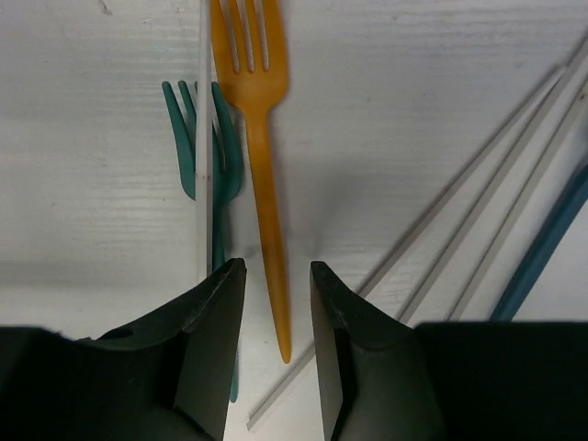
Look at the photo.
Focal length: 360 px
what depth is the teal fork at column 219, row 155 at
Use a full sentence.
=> Measured from the camera, the teal fork at column 219, row 155 is 12.7 cm away.
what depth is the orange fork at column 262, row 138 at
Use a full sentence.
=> Measured from the camera, the orange fork at column 262, row 138 is 12.2 cm away.
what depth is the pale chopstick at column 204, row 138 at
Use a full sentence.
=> Measured from the camera, the pale chopstick at column 204, row 138 is 11.8 cm away.
